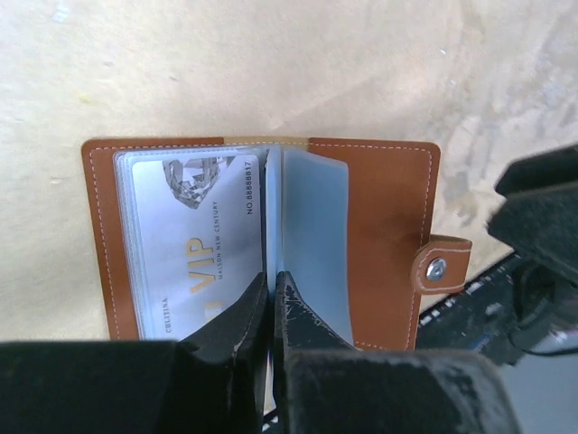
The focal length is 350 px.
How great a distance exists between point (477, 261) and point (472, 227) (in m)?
0.034

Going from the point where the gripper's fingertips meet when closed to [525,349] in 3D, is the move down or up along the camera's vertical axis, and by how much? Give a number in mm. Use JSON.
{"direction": "down", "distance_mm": 107}

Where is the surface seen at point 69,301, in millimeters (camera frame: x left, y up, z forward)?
(100, -36, 155)

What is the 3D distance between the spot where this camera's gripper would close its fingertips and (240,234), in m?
0.032

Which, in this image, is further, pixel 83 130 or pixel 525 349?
pixel 525 349

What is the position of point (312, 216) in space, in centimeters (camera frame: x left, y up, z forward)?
(-0.8, 0.2, 15.4)

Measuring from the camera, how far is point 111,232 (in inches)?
5.96

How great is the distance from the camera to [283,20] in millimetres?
159

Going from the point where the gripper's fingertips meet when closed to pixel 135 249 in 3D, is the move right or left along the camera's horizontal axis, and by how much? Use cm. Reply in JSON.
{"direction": "left", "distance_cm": 6.1}

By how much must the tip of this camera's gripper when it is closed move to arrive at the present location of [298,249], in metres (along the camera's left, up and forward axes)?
(-0.010, 0.012, 0.013)

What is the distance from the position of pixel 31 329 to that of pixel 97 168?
78 mm

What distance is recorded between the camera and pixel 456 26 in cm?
20.3

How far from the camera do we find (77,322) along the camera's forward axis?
0.523 feet

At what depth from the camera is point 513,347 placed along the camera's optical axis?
341 mm

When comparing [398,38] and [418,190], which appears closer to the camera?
[418,190]

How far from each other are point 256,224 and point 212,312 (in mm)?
49

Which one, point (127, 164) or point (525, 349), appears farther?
point (525, 349)

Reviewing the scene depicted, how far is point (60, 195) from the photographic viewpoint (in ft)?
0.464

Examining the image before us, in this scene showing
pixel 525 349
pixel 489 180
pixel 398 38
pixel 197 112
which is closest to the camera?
pixel 197 112

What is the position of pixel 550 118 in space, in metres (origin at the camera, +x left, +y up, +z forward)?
(-0.199, 0.078, 0.269)

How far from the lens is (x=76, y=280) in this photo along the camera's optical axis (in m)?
0.154

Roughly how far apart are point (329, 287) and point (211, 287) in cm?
5.8

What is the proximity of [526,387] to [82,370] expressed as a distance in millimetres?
490

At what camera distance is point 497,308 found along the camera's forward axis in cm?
30.9

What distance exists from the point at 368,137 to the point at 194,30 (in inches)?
4.13

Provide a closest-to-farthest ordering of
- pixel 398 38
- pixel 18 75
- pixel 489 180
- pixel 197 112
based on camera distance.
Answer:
pixel 18 75 → pixel 197 112 → pixel 398 38 → pixel 489 180

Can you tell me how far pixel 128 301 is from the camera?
0.530ft
